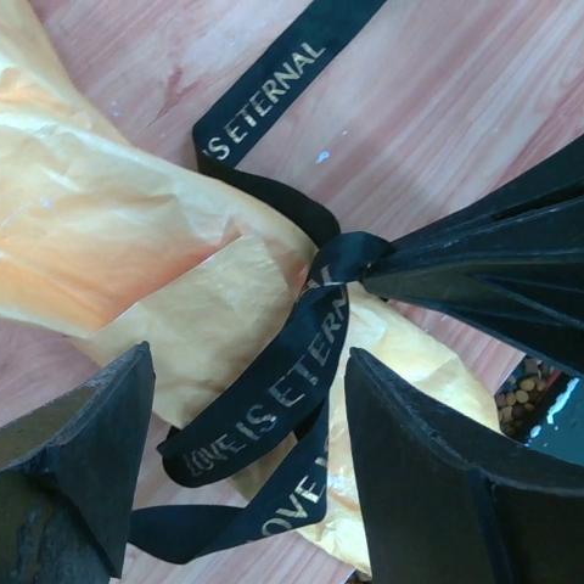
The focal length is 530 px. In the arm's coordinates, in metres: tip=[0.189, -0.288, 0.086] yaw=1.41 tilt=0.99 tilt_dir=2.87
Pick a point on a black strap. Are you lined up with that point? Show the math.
Black strap: at (271, 406)
Going straight down, the gripper lands at: (242, 357)
Gap right in the image ≈ 0.009 m
Gap up in the image ≈ -0.015 m
Image right, in the arm's axes = (cos(yaw), sin(yaw)) = (cos(1.41), sin(1.41)) = (0.160, 0.987)
Image up, in the arm's axes = (-sin(yaw), cos(yaw)) = (-0.987, 0.160)
Move = gap right × image right + gap up × image up = 0.009 × (0.160, 0.987) + (-0.015) × (-0.987, 0.160) = (0.016, 0.006) m
New position = tip + move = (0.189, -0.288) + (0.016, 0.006) = (0.205, -0.282) m
Length of the move = √(0.016² + 0.006²) = 0.017 m
Lined up (within 0.02 m)? 0.017 < 0.02, so yes
